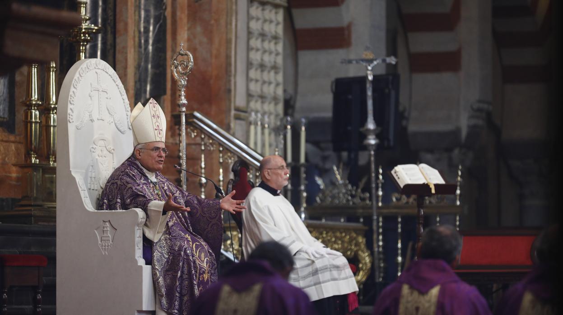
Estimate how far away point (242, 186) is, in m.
15.867
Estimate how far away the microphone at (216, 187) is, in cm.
1422.7
